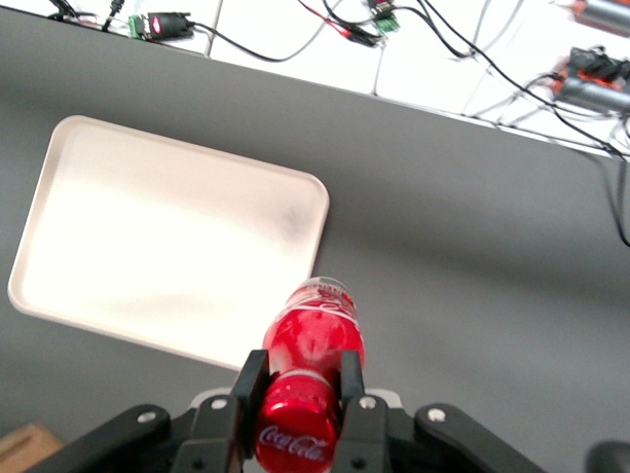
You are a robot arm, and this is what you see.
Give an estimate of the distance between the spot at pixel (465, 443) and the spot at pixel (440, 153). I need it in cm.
Approximately 49.0cm.
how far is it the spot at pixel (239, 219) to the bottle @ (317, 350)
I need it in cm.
Approximately 40.4cm.
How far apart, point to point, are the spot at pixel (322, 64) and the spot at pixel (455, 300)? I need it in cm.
Approximately 37.1cm.
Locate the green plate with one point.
Green plate not found.
